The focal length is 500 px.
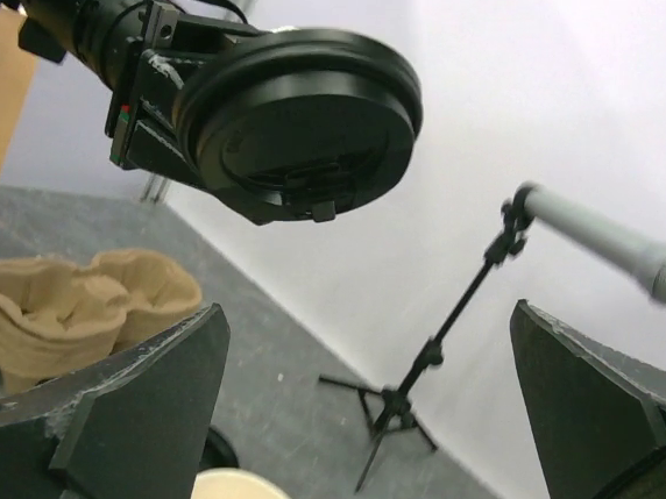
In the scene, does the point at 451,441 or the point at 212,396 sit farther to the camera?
the point at 451,441

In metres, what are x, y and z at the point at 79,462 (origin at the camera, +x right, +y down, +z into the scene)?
(-0.038, 0.032, 0.077)

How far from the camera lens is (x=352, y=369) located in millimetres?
778

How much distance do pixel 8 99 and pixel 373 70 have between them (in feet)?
1.501

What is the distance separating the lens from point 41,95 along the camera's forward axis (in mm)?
799

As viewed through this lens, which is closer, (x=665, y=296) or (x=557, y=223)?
(x=665, y=296)

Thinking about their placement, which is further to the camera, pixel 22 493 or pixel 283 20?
pixel 283 20

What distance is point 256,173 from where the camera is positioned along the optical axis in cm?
18.6

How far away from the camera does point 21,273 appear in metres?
0.453

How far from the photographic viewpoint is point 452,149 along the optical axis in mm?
746

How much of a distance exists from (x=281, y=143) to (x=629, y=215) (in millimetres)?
602

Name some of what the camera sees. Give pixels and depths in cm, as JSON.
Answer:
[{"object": "black lid", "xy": [296, 118], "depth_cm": 15.9}, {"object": "brown cup carrier", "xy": [76, 309], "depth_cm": 48.4}]

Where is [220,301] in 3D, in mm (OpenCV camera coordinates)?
(-164, 78, 758)

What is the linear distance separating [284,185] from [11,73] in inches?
16.11

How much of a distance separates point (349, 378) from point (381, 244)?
8.35 inches

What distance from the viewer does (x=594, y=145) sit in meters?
0.647

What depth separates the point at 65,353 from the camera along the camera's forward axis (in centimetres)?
41.7

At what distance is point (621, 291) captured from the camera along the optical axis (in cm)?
62.0
